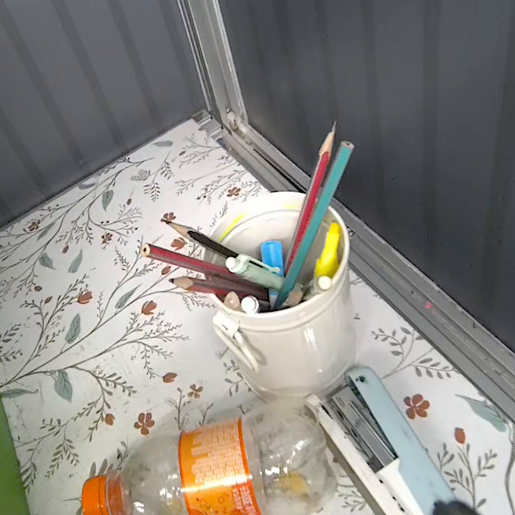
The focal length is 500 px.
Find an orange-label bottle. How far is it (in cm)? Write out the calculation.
Location: (221, 502)
Edges: (182, 484), (249, 469)
Apparent size = sqrt((249 - 182)^2 + (484 - 469)^2) = 69 px
Real size ≈ 4.0 cm
Distance from the camera = focal length * real size / apparent size = 500 * 4.0 / 69 = 29.0 cm
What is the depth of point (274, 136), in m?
0.606
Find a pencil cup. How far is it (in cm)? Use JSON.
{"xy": [291, 346], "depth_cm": 30.9}
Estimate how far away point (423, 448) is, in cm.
29.6
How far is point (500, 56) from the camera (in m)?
0.260
